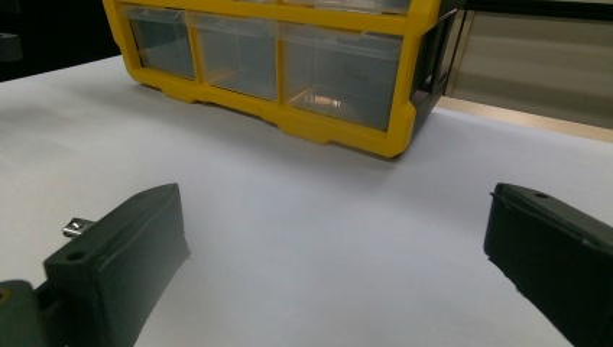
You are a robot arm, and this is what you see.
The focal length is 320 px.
**Question:** depth from camera for the wooden ledge seen at [534, 120]
I need it in mm.
**Answer:** 355 millimetres

**Question:** Which one is closer to the lens, the spot at [448, 242] or the spot at [97, 132], in this image?
**Answer:** the spot at [448, 242]

**Question:** Range to the spot at [320, 271] in mm?
**Answer:** 186 millimetres

**Question:** What distance separates the spot at [339, 165] from the camera in mm?
**Answer:** 281 millimetres

